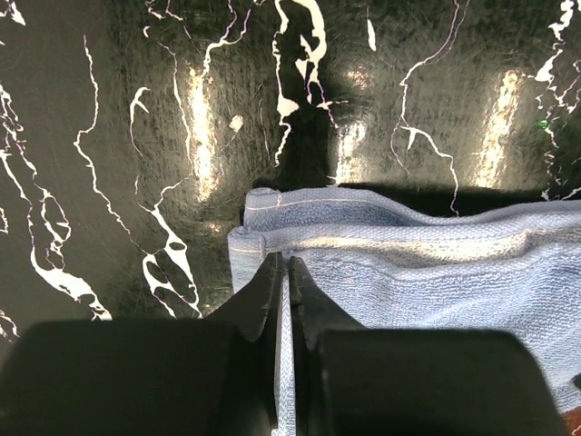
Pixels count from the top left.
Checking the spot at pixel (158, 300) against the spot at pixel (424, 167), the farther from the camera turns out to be the spot at pixel (158, 300).
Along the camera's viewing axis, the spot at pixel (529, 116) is 13.9 cm out.
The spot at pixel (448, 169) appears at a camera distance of 14.9 cm.
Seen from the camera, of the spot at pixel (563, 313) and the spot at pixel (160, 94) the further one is the spot at pixel (563, 313).
